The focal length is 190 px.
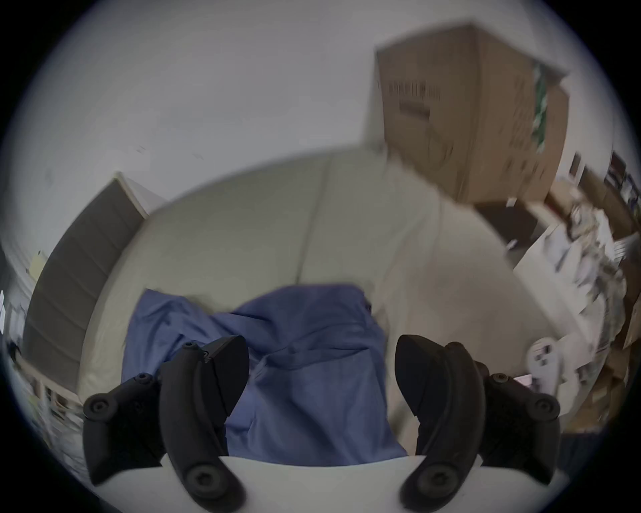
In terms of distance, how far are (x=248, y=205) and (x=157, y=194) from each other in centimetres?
84.2

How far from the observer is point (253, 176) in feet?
2.061

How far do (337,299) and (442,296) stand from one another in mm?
160

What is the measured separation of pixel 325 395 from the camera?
0.603ft

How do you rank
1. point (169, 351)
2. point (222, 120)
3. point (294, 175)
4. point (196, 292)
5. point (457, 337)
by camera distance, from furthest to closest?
1. point (222, 120)
2. point (294, 175)
3. point (196, 292)
4. point (169, 351)
5. point (457, 337)

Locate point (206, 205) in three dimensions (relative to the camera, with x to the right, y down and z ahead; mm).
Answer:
(-395, -179, 566)

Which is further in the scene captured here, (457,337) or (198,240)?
(198,240)

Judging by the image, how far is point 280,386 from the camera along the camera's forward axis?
0.630 ft

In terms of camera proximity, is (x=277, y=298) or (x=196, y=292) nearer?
(x=277, y=298)

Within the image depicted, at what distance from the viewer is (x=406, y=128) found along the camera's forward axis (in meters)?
0.516

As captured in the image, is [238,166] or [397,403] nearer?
[397,403]

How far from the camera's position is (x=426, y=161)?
470 millimetres

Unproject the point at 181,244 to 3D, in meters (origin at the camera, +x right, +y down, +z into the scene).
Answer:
(-0.398, -0.035, 0.450)

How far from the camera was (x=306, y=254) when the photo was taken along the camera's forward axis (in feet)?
1.108

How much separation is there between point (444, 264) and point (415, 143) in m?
0.454

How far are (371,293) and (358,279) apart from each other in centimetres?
3.2

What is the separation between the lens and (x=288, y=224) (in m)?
0.402

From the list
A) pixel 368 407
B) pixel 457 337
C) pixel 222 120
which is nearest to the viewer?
pixel 368 407

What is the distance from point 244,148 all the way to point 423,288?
90.1 centimetres

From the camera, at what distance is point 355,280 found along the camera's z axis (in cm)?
28.8

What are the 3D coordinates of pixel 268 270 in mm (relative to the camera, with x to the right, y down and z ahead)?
(-92, 25, 330)

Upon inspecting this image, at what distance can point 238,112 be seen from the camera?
61.6cm

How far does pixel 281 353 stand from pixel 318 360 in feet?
0.156
